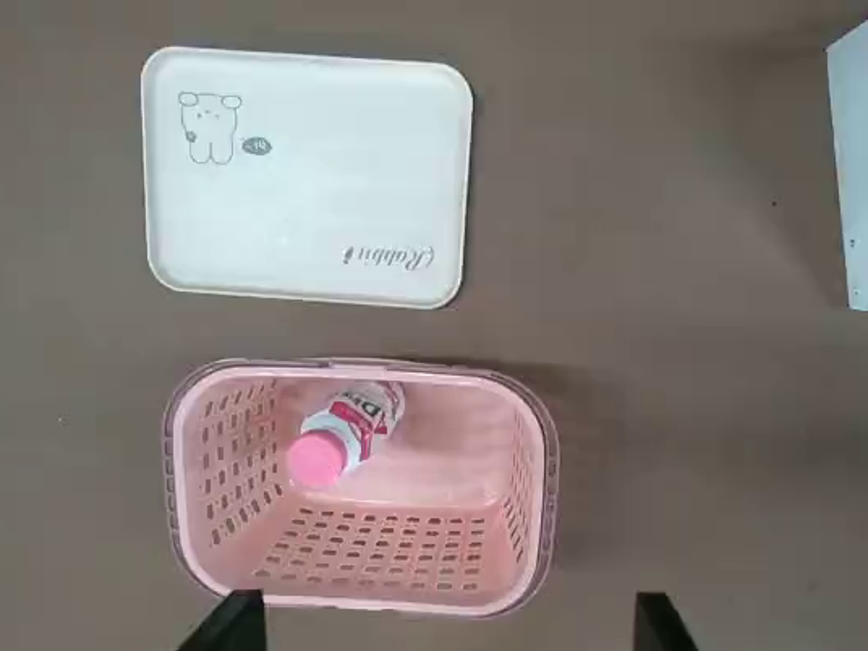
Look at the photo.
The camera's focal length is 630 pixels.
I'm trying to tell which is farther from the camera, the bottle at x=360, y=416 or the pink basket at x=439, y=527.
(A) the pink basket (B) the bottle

A

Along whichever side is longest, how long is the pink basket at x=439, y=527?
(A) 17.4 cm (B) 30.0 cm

B

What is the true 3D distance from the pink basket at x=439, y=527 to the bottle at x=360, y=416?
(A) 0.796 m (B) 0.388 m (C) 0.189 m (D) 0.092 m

C

